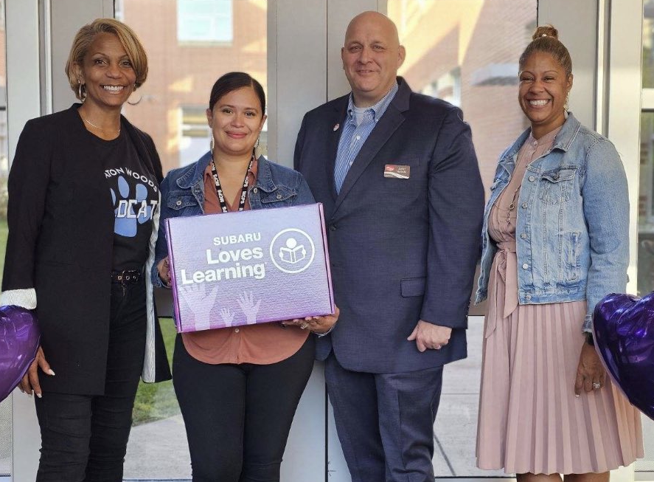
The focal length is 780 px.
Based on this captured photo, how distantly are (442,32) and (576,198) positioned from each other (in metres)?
0.91

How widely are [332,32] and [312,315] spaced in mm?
1172

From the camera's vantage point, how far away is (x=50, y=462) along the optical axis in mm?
2263

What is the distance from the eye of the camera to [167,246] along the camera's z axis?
2109 mm

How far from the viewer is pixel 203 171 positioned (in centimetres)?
236

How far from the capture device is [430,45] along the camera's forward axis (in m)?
2.80

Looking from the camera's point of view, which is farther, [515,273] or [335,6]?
[335,6]

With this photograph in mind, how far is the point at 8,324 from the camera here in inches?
79.6

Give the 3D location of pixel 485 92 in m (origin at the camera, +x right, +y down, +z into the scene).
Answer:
(0.58, -0.54, 2.84)

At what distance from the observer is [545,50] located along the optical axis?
7.62 ft

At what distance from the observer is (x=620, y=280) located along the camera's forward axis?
87.5 inches

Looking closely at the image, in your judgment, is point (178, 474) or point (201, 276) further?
point (178, 474)

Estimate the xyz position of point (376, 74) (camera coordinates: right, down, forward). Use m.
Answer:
(0.15, -0.52, 2.44)

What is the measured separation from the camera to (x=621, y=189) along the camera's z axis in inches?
88.5

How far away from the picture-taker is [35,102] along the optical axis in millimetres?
2793

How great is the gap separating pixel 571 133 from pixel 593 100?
0.66m

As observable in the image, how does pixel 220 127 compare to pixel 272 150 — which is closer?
pixel 220 127

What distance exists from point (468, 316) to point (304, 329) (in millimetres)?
817

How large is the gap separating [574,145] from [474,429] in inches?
49.1

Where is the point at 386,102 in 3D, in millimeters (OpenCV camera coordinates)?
(192, -444, 2508)

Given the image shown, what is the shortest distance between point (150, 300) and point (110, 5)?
44.4 inches
